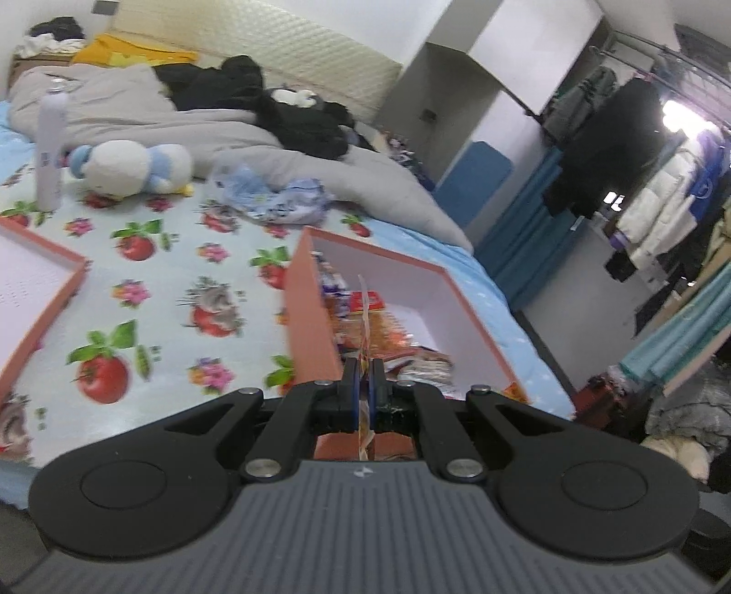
<question>camera distance: the surface at (620, 419) less than the surface at (539, 132)? True or false?</question>
<answer>true</answer>
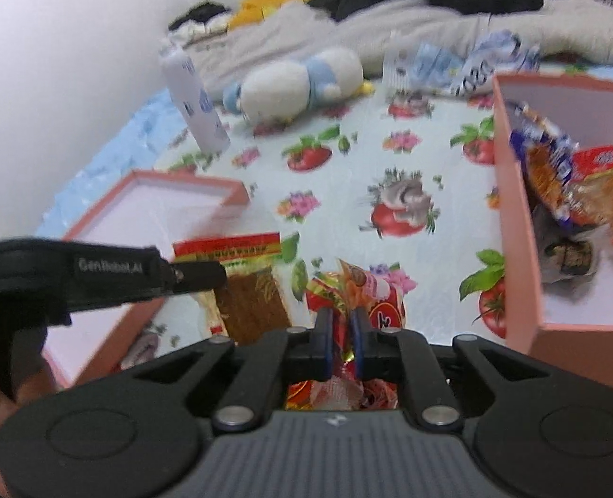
<question>camera distance: the surface at (474, 83) less than the surface at (591, 342)? True or false?</question>
<answer>false</answer>
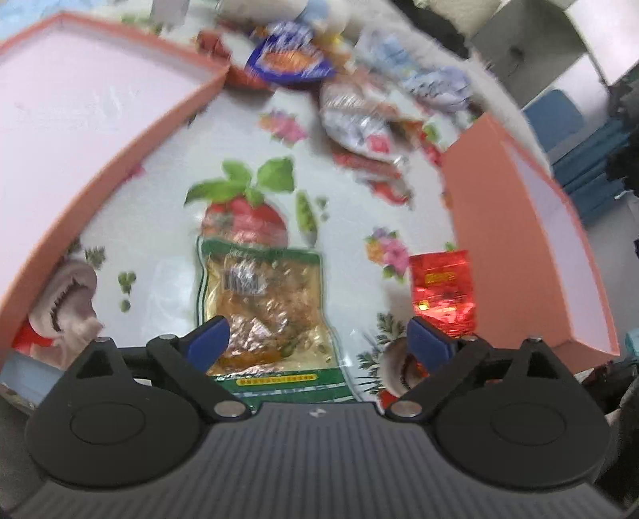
<question>camera distance: the surface at (387, 496) less than the tabletop at (159, 223)? True or false?</question>
<answer>true</answer>
